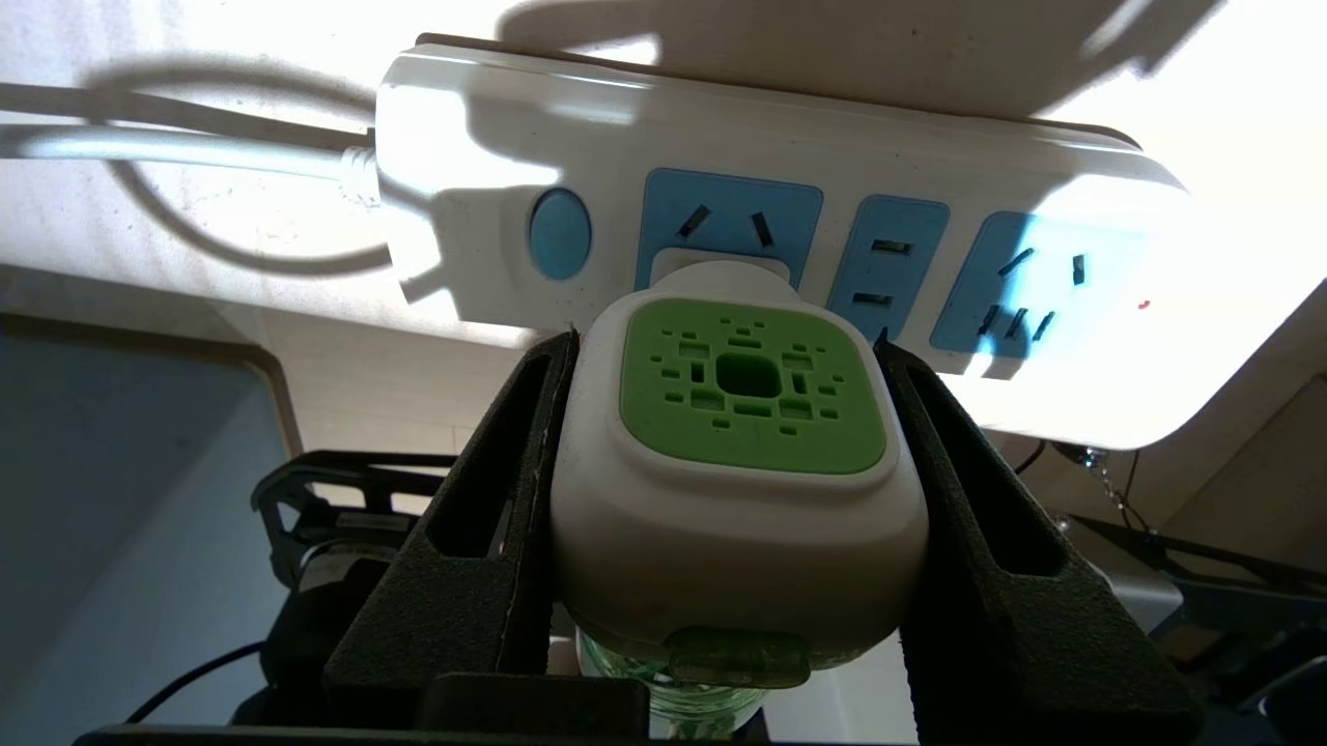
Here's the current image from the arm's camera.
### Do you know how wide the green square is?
approximately 3.4 centimetres

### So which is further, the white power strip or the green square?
the white power strip

